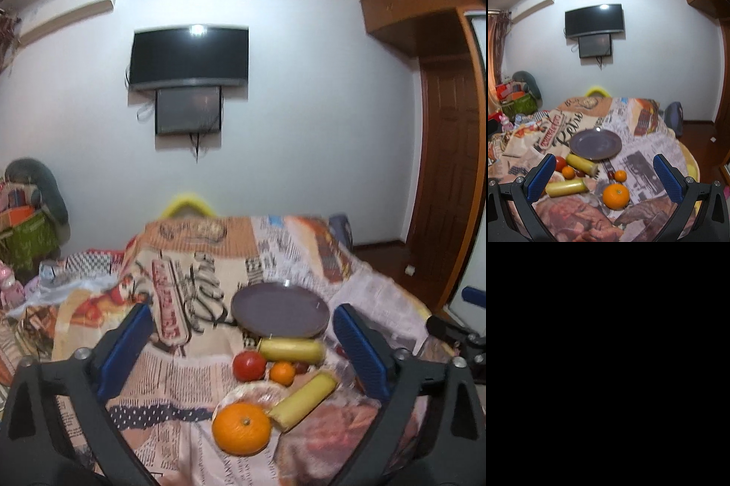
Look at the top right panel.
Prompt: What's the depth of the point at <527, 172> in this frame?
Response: 27.8 centimetres

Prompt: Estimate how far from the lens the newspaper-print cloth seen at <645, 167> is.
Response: 32.4 centimetres

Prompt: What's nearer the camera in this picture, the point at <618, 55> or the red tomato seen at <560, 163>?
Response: the red tomato seen at <560, 163>

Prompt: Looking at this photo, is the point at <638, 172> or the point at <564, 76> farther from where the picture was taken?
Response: the point at <564, 76>

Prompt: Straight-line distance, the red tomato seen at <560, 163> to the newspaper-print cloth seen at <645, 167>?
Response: 25.7 centimetres

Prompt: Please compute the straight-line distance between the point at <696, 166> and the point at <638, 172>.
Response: 25.8 centimetres

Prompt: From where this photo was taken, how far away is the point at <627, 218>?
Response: 18.8 centimetres

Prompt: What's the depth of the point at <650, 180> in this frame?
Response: 28.0 centimetres

